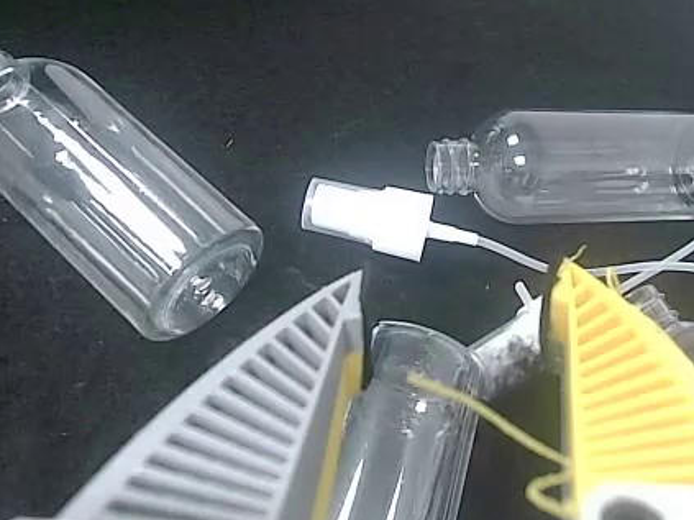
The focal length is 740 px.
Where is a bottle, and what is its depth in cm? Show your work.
Pixel: (153, 237)
Edge pixels: (39, 231), (143, 126)
Size in pixels = √((143 − 39)² + (231 − 126)²) = 148 px
Actual size ≈ 4.1 cm
Distance = focal length × actual size ÷ size in pixels = 740 × 4.1 ÷ 148 = 20.5 cm
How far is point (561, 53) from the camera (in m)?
0.35
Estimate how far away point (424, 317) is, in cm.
24.6
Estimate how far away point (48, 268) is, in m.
0.23
